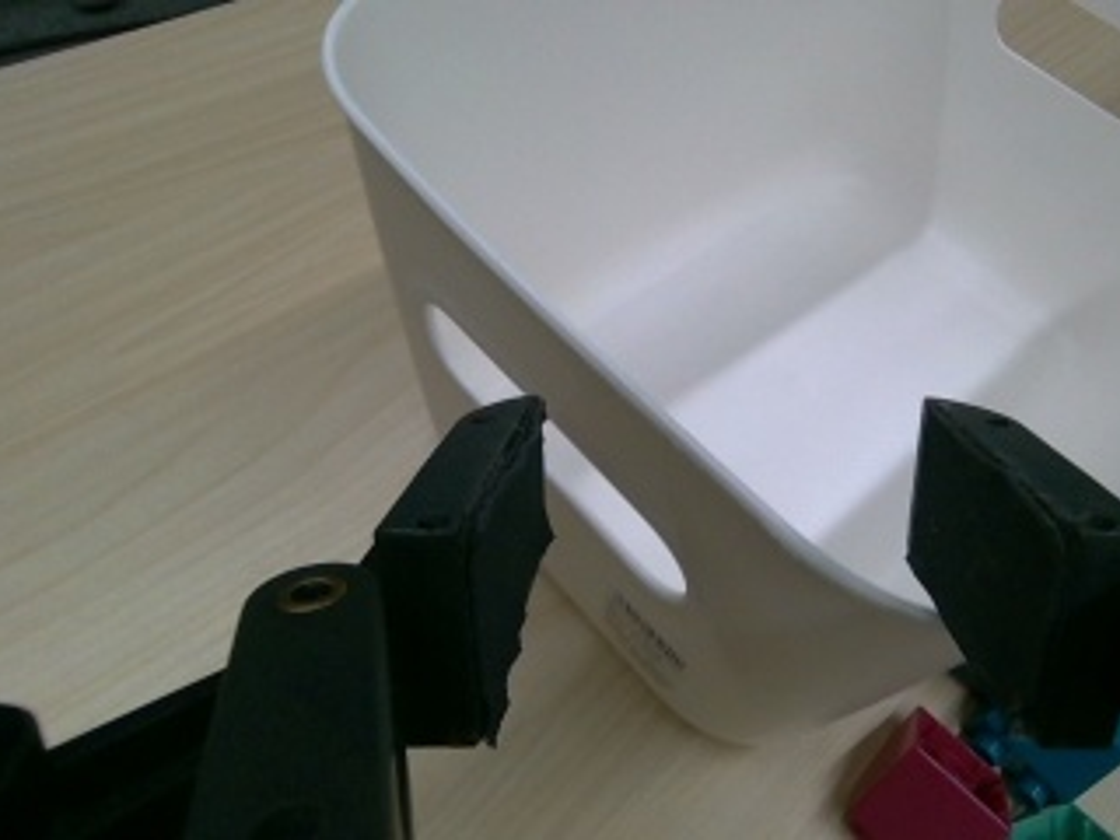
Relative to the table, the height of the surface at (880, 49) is 0.07 meters.
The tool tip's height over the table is 0.14 meters.
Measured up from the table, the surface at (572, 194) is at 0.05 meters.
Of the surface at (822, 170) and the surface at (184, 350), the surface at (822, 170) is higher.
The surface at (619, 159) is 0.06 meters above the table.
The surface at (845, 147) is 0.03 meters above the table.
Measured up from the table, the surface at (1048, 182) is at 0.05 meters.
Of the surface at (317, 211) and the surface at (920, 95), the surface at (317, 211) is lower.
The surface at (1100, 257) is 0.04 meters above the table.
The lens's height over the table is 0.24 meters.
